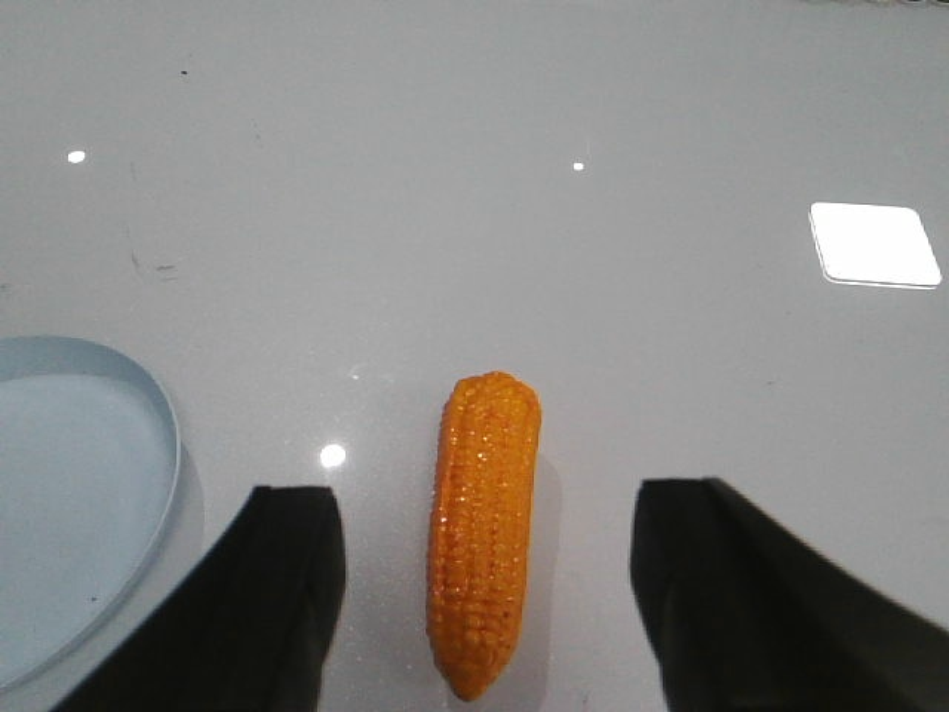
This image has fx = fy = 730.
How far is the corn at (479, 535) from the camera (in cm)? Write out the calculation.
Actual span ≈ 3.9 cm
Opposite edges: (431, 531), (528, 540)
Span in pixels = sqrt((528 - 431)^2 + (540 - 531)^2) = 97 px
Distance = focal length * actual span / span in pixels = 730 * 3.9 / 97 = 29.4 cm
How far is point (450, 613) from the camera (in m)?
0.273
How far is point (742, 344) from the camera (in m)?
0.396
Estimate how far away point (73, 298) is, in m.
0.421
